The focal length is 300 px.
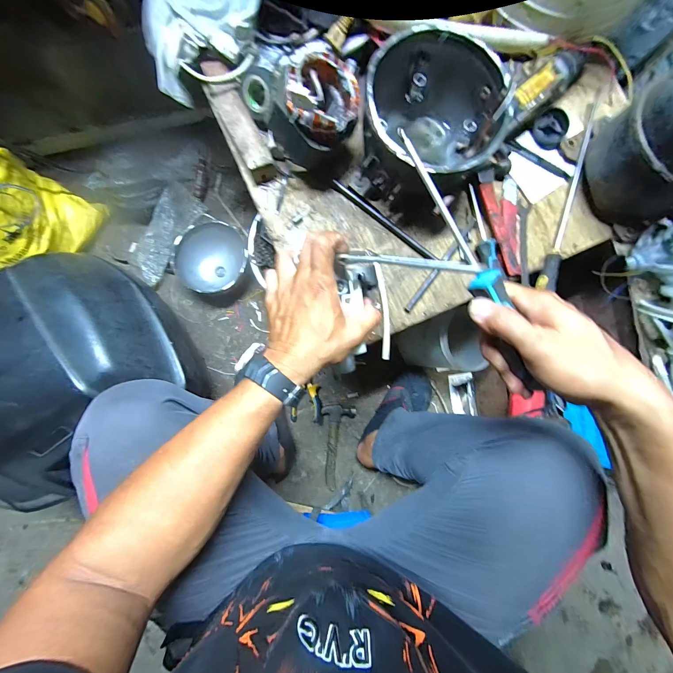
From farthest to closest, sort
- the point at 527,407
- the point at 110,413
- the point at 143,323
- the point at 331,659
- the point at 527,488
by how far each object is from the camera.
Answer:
the point at 527,407, the point at 143,323, the point at 527,488, the point at 110,413, the point at 331,659

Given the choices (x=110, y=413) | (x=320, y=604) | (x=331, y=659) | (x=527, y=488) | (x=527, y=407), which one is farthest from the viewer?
(x=527, y=407)

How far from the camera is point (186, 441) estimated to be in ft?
0.890

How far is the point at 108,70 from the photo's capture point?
0.657 m

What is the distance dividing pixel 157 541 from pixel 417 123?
2.036 feet

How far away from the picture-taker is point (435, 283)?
0.476 meters

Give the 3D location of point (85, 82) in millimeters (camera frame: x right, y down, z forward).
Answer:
(-547, -554, 652)

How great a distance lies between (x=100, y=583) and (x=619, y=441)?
1.316ft

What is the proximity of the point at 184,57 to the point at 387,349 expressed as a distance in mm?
521

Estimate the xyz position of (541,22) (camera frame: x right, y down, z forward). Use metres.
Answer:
(0.318, -0.488, 0.465)

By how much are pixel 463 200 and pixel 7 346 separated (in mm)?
729

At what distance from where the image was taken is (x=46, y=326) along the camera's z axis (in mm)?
457

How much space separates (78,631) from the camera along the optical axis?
0.612ft

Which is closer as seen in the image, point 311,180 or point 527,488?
point 527,488

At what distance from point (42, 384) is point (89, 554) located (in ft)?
1.141

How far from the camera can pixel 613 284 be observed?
1.918 feet

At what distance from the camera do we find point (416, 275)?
474 millimetres

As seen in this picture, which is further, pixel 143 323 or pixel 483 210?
pixel 143 323

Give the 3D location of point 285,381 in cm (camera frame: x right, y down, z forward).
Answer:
(-4.9, 4.3, 28.5)

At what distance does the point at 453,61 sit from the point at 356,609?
62.1cm

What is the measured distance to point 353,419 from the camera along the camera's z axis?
77.3cm

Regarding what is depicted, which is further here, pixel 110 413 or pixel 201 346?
pixel 201 346

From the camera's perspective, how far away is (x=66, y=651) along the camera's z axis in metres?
0.175
